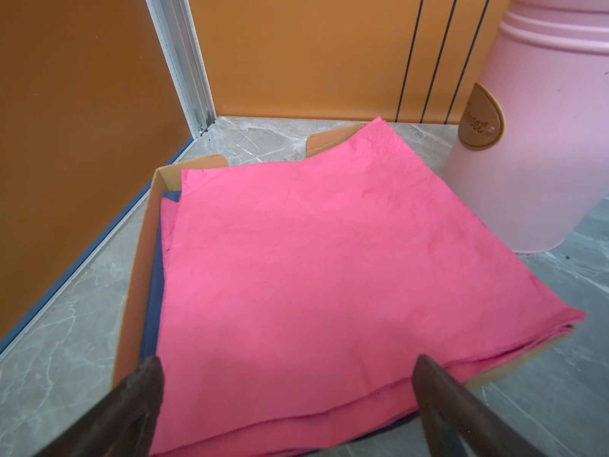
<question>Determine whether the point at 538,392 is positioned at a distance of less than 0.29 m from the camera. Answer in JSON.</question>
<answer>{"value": true}</answer>
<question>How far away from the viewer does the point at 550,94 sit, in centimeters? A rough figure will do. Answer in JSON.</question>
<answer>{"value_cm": 15}</answer>
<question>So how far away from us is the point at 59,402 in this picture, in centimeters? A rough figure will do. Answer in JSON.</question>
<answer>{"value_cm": 16}</answer>
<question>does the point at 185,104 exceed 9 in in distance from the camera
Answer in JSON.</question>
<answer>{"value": true}</answer>
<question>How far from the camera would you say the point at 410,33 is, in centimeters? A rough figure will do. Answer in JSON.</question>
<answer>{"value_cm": 35}</answer>
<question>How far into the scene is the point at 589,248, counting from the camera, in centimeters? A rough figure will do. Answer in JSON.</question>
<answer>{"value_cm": 22}</answer>
